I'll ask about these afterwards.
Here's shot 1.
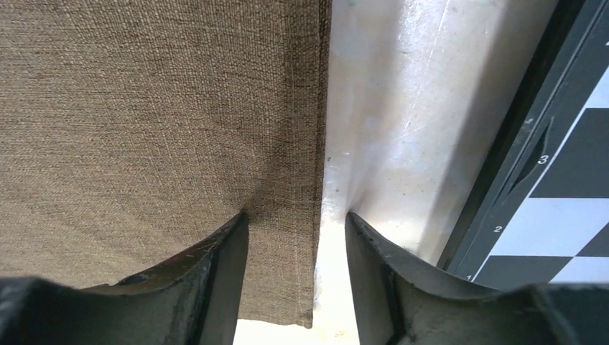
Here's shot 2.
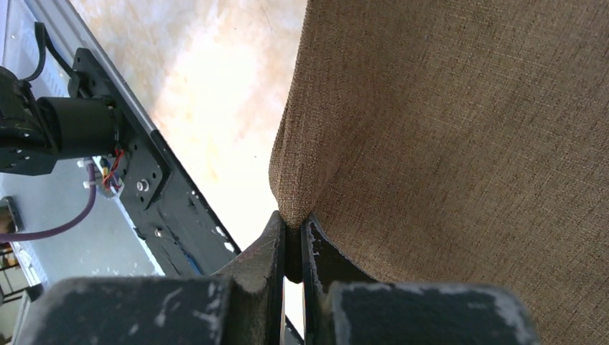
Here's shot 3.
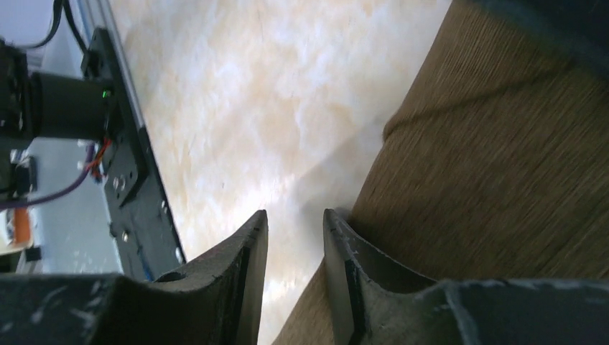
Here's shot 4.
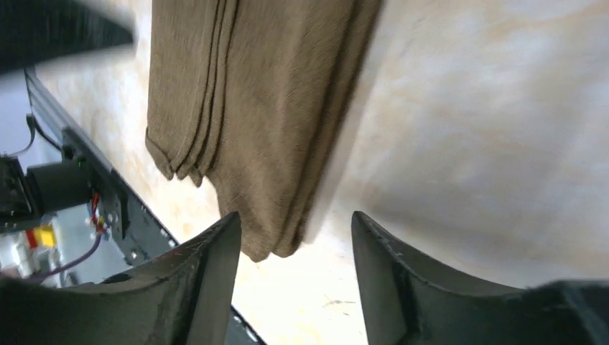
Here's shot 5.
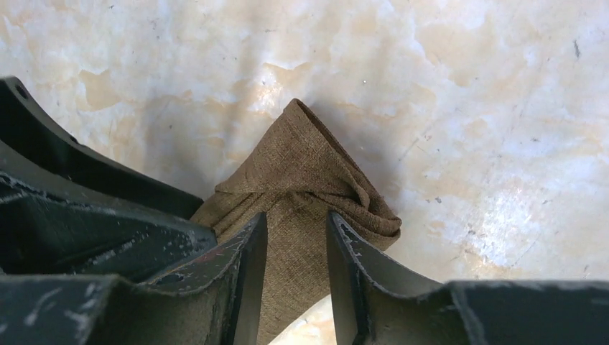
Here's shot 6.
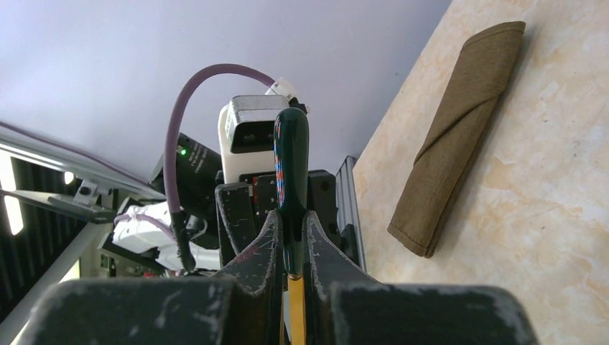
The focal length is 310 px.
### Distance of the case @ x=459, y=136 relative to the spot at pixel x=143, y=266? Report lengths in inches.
19.7

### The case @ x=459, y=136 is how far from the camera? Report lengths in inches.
12.6

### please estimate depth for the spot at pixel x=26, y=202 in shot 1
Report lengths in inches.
5.8

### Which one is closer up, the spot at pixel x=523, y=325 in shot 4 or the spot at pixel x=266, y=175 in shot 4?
spot at pixel x=523, y=325 in shot 4

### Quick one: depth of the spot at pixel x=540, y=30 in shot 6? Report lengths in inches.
11.5

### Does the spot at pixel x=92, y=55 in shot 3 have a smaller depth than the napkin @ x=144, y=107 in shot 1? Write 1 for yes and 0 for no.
0

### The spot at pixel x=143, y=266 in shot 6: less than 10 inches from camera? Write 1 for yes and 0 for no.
0

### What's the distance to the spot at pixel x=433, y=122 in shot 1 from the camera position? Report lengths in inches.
4.5

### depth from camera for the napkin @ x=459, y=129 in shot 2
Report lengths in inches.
6.2

